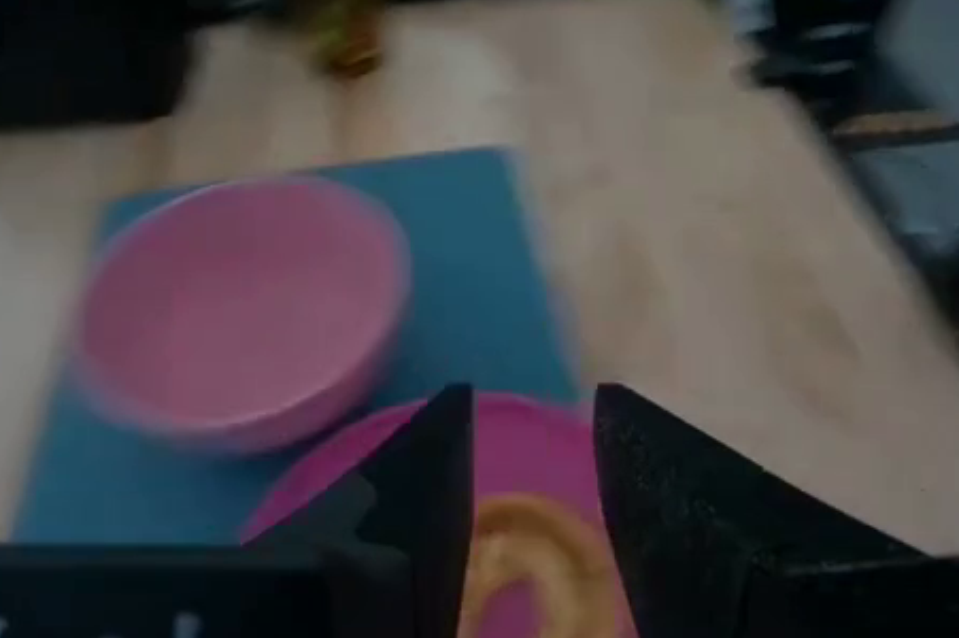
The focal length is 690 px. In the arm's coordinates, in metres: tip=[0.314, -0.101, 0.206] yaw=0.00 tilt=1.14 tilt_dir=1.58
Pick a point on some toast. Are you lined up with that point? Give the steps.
Toast: at (532, 573)
Going straight down, the gripper lands: below the image
Gap right in the image ≈ 0.004 m
Gap up in the image ≈ 0.057 m
Image right, in the arm's axes = (cos(yaw), sin(yaw)) = (cos(0.00), sin(0.00)) = (1.000, 0.000)
Image up, in the arm's axes = (-sin(yaw), cos(yaw)) = (0.000, 1.000)
Move = gap right * image right + gap up * image up = 0.004 * (1.000, 0.000) + 0.057 * (0.000, 1.000) = (0.004, 0.057) m
Target = tip + move = (0.314, -0.101) + (0.004, 0.057) = (0.318, -0.044) m
Length of the move = sqrt(0.004^2 + 0.057^2) = 0.057 m
Lined up (within 0.02 m)? 0.057 >= 0.02, so no
